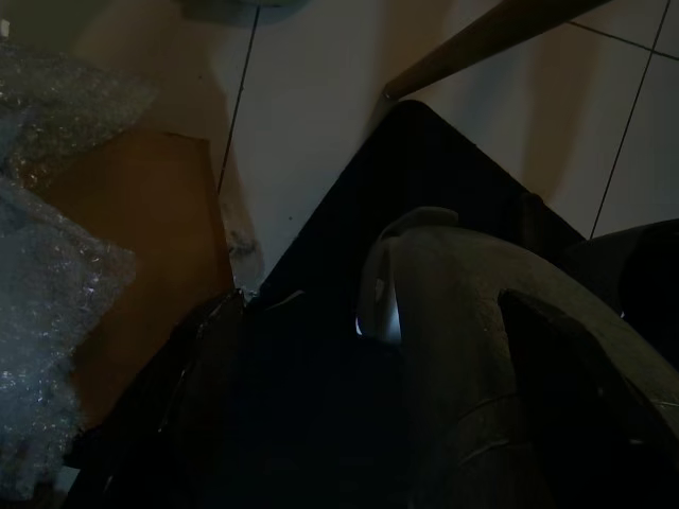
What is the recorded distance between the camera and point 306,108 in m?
0.588

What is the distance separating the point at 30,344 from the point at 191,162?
0.866ft

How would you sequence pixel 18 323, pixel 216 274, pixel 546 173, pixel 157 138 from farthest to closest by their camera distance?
pixel 546 173 → pixel 216 274 → pixel 157 138 → pixel 18 323

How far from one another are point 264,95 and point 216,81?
0.062 m

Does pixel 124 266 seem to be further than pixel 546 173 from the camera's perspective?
No

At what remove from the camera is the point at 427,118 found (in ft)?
2.011

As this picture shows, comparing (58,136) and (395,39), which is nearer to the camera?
(58,136)

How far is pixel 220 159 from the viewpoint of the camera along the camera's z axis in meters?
0.571

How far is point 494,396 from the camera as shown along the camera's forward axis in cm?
11.3

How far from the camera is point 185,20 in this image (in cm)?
54.2

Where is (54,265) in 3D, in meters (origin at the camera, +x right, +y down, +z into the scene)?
(-0.173, 0.009, 0.264)

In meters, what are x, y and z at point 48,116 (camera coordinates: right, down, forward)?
(-0.199, -0.093, 0.298)

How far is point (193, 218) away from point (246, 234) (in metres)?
0.128

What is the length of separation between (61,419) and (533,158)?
26.17 inches

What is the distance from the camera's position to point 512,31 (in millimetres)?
372

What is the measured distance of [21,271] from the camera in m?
0.256

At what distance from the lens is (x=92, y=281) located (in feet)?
0.875

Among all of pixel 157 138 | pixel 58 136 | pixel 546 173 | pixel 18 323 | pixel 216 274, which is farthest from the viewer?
pixel 546 173

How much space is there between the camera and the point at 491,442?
102 mm

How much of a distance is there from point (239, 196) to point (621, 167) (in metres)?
0.598

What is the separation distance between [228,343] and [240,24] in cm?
55.9

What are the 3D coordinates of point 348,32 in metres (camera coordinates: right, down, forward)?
(0.014, -0.292, 0.578)

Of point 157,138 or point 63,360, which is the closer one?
point 63,360
